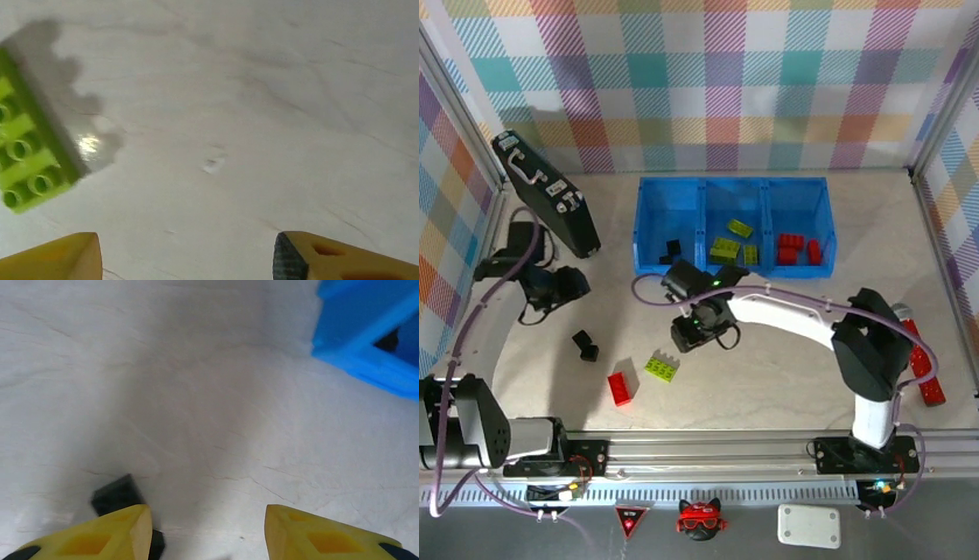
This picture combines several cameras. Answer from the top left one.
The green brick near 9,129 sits 0.10 meters from the gripper's fingertips.
